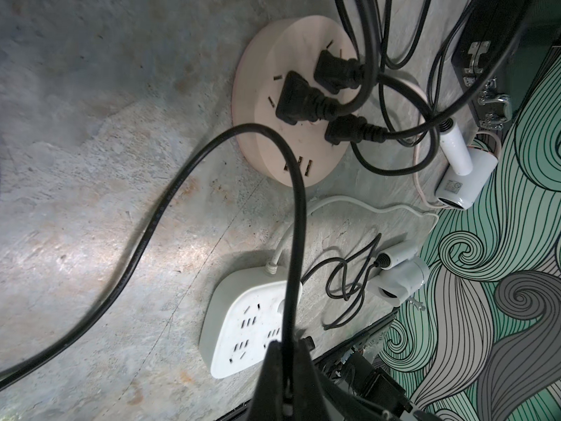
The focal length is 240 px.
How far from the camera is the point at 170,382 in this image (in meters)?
0.223

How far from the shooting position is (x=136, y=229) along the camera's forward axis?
0.155 metres

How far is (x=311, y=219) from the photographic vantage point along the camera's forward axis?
269mm

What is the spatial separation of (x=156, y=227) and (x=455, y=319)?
2.573ft

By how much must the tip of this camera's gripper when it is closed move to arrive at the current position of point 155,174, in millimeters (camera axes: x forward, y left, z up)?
(56, 81, 73)

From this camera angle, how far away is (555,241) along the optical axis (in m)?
0.509

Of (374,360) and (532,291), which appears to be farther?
(374,360)

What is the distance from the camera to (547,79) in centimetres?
52.7

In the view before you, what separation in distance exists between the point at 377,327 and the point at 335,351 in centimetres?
21.1

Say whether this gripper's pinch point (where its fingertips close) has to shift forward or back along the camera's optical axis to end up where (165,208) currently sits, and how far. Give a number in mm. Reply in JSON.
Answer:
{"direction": "forward", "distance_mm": 66}

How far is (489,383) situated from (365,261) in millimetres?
528

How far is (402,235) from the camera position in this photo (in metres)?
0.494

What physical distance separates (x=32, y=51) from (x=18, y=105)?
0.022m

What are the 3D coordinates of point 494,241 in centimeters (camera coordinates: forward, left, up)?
(58.2, -54.7, -7.4)

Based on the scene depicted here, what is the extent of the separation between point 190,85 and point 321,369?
494 millimetres

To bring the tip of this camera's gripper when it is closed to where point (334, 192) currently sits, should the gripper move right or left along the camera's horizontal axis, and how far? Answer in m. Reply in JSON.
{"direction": "right", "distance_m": 0.062}

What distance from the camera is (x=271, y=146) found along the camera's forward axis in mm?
162

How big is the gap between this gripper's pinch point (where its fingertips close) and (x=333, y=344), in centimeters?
44.1

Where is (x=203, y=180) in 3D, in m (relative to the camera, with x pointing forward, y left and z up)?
(0.171, 0.055, 0.020)

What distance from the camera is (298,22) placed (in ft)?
0.462

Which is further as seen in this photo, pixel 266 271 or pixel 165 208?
pixel 266 271

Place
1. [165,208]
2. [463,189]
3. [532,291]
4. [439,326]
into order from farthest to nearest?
[439,326] → [532,291] → [463,189] → [165,208]

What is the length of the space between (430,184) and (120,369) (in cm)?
56.1

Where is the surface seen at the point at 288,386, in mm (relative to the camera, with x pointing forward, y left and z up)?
(75, -3, -53)

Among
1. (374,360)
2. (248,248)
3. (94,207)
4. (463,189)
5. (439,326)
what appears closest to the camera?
(94,207)

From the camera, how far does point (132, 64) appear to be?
0.125m

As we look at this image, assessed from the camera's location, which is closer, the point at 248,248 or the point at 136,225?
the point at 136,225
